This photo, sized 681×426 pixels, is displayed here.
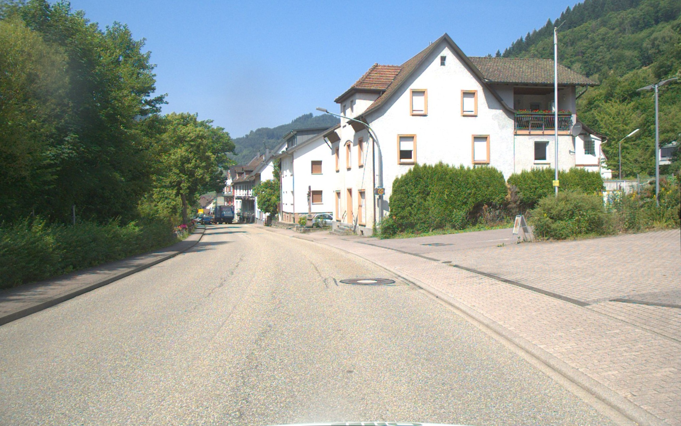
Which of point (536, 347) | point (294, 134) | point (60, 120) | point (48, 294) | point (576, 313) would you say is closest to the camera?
point (536, 347)

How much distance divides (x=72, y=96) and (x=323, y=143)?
39.1 meters

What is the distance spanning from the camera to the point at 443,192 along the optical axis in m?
31.0

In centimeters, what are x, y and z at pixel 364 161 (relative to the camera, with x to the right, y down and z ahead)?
(115, -295, 3666)

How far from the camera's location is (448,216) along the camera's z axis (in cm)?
3110

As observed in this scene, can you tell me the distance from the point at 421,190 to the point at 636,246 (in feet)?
54.4

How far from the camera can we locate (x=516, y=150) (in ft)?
123

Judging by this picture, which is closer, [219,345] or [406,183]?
[219,345]

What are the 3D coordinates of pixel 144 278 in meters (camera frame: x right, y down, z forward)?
(-5.22, 1.69, 14.78)

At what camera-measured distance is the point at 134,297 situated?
11.2 m

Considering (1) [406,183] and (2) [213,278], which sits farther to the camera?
(1) [406,183]

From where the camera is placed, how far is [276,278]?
13.4 meters

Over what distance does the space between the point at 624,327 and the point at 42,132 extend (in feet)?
54.9

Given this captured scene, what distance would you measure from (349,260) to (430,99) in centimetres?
1963

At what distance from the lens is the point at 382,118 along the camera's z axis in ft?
116

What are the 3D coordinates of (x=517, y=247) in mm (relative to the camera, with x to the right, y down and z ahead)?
(5397, 1128, 18046)

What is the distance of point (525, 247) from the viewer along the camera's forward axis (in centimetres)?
1774

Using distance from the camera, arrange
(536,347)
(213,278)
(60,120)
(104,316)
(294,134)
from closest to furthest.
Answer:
1. (536,347)
2. (104,316)
3. (213,278)
4. (60,120)
5. (294,134)

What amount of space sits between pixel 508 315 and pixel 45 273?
35.4 feet

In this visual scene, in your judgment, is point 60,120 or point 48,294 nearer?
point 48,294

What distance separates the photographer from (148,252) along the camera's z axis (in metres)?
24.1

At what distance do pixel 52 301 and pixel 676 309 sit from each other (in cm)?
1010

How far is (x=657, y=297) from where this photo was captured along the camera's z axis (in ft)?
26.6
